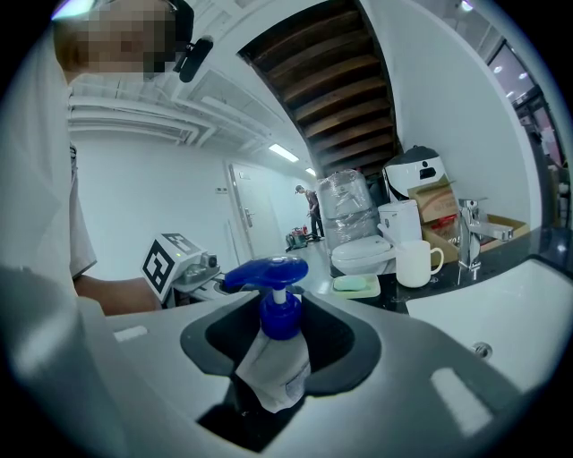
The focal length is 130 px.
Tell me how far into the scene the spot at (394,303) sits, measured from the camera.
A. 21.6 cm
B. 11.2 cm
A
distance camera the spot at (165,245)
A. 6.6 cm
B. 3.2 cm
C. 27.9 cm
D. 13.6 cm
D
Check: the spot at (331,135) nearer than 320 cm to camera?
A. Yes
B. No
A
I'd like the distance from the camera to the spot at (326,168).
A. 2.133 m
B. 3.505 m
A
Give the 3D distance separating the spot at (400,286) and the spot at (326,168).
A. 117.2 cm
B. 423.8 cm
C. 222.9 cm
C
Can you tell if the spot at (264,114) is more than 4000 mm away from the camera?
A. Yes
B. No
B
